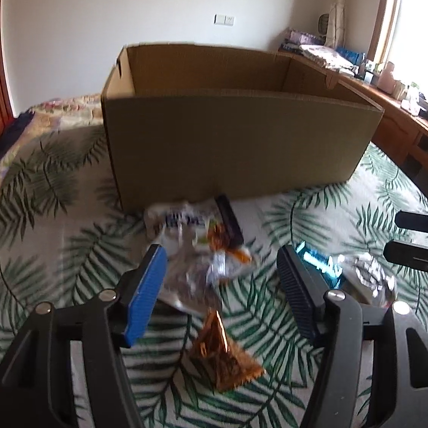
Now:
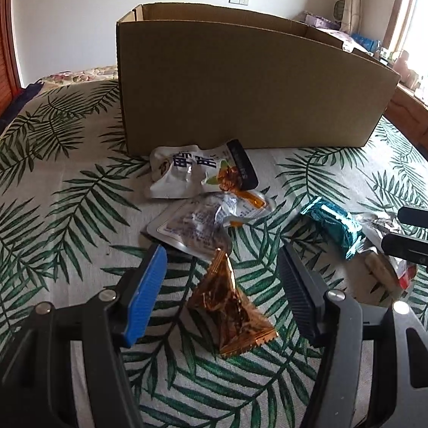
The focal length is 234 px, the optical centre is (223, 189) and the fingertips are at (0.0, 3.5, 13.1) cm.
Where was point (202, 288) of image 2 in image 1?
[199, 341]
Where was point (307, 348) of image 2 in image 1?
[292, 381]
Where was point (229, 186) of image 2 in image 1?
[217, 245]
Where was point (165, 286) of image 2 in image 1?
[167, 337]
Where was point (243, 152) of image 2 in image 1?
[230, 209]
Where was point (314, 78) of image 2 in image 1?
[297, 130]
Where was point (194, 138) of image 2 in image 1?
[184, 195]
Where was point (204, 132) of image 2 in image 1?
[193, 185]
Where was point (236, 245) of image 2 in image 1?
[226, 297]
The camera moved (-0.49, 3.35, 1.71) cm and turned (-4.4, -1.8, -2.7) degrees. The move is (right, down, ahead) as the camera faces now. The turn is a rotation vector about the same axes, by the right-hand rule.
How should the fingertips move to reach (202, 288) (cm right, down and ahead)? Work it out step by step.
In image 1: (199, 341)
Lens distortion: too large to triangulate
Estimated depth ≈ 11.5 cm
Right of the camera ≈ -1.1 cm
Down from the camera ≈ 5.2 cm
Offset = (right, down, depth) - fingertips = (-1.1, 5.2, 11.5) - (0.0, 3.5, 13.1) = (-1.1, 1.7, -1.6) cm
Between the fingers? maybe
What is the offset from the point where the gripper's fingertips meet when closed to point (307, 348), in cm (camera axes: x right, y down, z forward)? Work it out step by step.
In image 1: (292, 381)
Lens distortion: noticeable, but triangulation still works here
Without the rotation = (292, 381) rotated by (4.4, 1.8, 2.7) degrees = (288, 357)
Shift in x = 288 - 307 = -19 px
Pixels from centre = 288 - 223 = 65 px
Depth = (focal length * move right - pixels from centre * move ahead) / shift = (234 * (-0.49) - 65 * 1.71) / (-19) = (-114.66 - 111.15) / (-19) = -225.81 / (-19) = 11.9 cm
Right of the camera ≈ 5.5 cm
Down from the camera ≈ 10.4 cm
Offset = (right, down, depth) - fingertips = (5.5, 10.4, 11.9) - (0.0, 3.5, 13.1) = (5.5, 6.9, -1.2) cm
Between the fingers? no
